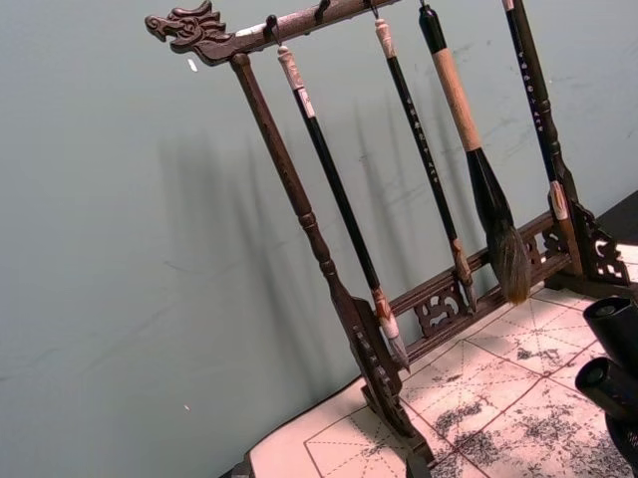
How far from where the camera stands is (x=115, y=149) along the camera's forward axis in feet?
1.62

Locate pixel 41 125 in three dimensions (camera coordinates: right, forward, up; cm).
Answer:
(-33.6, 46.7, 12.9)

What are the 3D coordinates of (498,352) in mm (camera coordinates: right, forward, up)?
(247, 541, -165)

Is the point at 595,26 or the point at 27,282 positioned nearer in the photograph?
the point at 27,282

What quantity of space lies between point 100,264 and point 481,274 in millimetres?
507

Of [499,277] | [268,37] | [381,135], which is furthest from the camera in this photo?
[381,135]

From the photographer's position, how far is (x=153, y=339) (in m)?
0.53

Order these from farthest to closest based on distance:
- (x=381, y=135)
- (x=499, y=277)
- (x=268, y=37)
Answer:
(x=381, y=135)
(x=499, y=277)
(x=268, y=37)

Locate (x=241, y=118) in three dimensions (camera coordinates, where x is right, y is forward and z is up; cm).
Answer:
(-10.8, 53.7, 15.8)

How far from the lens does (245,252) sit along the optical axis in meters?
0.56

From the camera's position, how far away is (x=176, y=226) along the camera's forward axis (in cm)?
52.7

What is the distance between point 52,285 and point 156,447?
267 millimetres

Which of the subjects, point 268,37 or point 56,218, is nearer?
point 268,37

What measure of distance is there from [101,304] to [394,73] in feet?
1.50

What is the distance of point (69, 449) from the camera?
51.6 centimetres

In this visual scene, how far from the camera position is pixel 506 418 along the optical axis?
453mm

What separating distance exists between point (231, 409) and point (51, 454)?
0.765 feet

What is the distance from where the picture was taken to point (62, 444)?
512 millimetres

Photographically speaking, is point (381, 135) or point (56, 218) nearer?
point (56, 218)

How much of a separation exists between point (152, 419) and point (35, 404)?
143 millimetres

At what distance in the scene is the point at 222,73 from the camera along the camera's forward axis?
52.3cm

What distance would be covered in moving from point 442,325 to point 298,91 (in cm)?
31.4

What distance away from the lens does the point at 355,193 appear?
0.60m
